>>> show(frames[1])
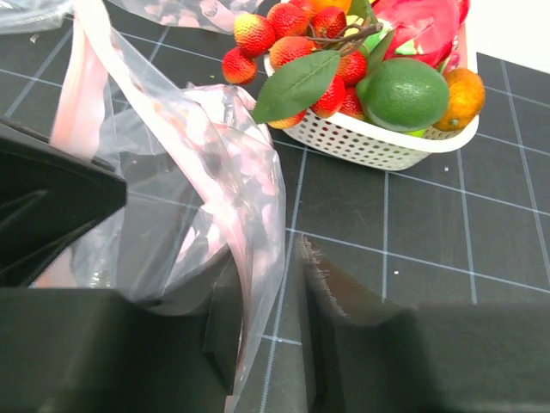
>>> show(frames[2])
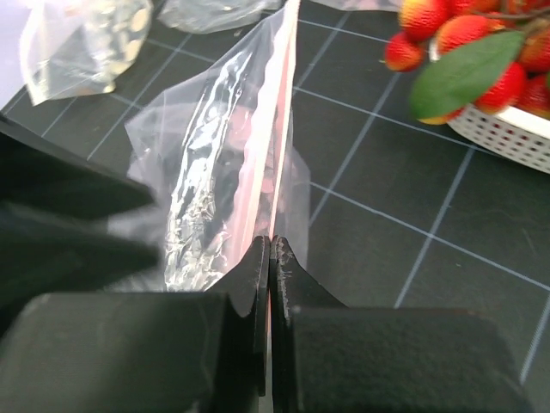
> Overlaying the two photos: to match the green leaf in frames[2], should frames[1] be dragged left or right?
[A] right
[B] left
[A]
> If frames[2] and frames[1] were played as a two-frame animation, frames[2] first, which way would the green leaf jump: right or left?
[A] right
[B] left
[B]
